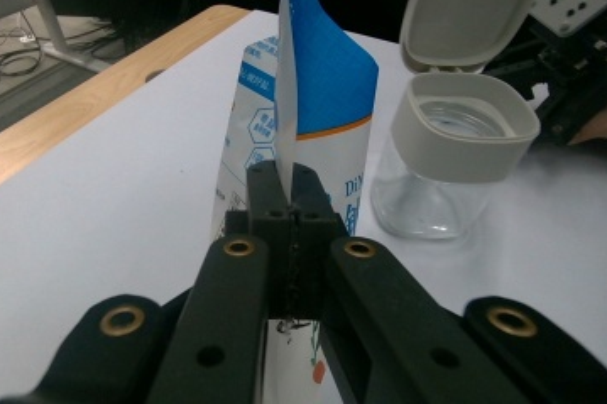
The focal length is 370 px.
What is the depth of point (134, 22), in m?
1.842
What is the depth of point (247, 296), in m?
0.064
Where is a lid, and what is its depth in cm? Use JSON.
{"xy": [459, 29], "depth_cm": 25.1}
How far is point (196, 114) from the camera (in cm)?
39.8
